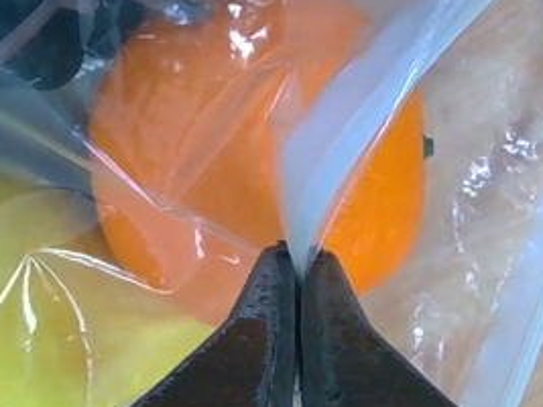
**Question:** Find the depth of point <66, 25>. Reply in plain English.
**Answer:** Maybe 17.2cm.

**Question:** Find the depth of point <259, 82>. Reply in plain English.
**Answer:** Maybe 16.0cm.

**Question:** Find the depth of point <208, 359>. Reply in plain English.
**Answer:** Maybe 9.6cm.

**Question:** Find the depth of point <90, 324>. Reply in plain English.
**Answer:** Maybe 17.1cm.

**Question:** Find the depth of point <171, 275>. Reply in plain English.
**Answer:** Maybe 16.9cm.

